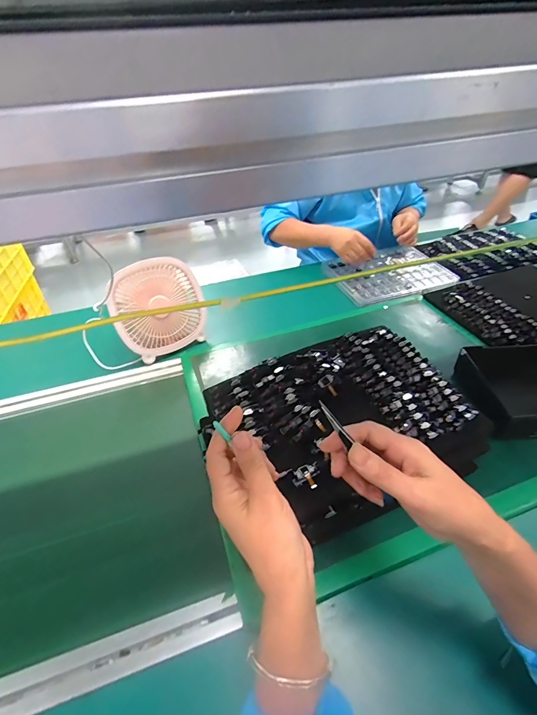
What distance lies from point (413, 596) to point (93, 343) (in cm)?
68.7

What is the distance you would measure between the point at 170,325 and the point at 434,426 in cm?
53.4

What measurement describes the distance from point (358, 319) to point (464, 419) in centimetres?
35.7

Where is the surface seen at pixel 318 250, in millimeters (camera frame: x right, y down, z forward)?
(155, -334, 1093)

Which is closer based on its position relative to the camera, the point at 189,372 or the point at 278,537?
the point at 278,537

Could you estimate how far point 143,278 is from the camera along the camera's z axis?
2.315ft

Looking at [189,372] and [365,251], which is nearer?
[189,372]

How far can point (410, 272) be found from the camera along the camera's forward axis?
2.943ft

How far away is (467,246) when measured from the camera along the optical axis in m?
0.97

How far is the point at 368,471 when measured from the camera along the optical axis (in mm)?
272

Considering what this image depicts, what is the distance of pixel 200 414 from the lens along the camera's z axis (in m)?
0.59

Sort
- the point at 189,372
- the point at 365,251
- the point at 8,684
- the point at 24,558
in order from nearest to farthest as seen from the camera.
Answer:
the point at 8,684, the point at 24,558, the point at 189,372, the point at 365,251

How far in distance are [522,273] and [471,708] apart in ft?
2.83

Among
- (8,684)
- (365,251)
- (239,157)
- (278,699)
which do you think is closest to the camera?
(239,157)

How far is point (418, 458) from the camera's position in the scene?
0.27 m

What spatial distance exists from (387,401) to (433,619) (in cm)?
24.6

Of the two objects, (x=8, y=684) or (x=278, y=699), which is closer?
(x=278, y=699)

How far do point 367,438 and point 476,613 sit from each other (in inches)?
10.19

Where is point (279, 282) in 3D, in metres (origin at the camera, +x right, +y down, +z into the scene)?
(0.031, -0.217, 1.012)

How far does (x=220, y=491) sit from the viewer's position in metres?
0.27

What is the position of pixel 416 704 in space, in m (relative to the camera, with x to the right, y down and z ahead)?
(0.153, 0.360, 0.364)

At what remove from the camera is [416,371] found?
0.51 metres

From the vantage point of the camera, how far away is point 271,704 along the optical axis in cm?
23.8
